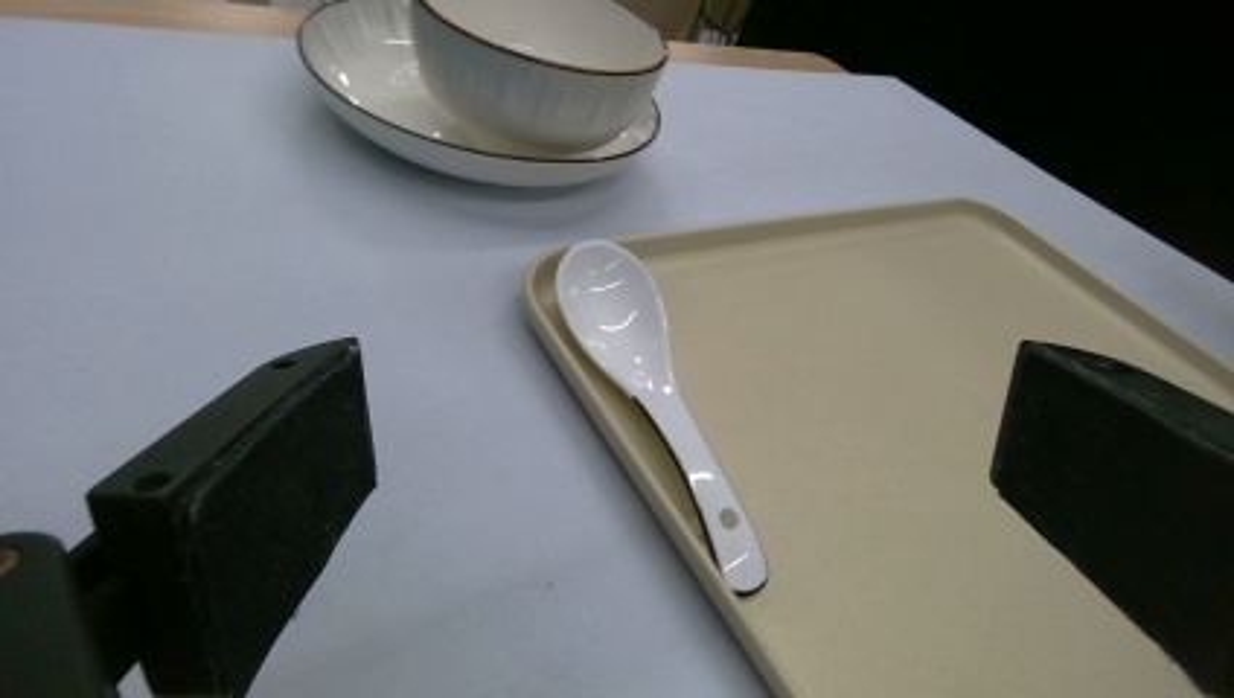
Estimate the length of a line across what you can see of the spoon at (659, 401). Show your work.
Actual size ≈ 13.4 cm
Edge pixels: (582, 246), (755, 592)
Size in pixels = √((755 - 582)² + (592 - 246)²) = 387 px
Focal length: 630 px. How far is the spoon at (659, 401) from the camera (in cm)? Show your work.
Depth = focal length × actual size / size in pixels = 630 × 13.4 / 387 = 21.8 cm
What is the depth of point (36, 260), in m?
0.197
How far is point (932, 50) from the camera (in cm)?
115.4
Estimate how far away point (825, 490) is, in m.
0.221
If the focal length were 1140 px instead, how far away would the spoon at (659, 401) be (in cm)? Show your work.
Depth = focal length × actual size / size in pixels = 1140 × 13.4 / 387 = 39.5 cm
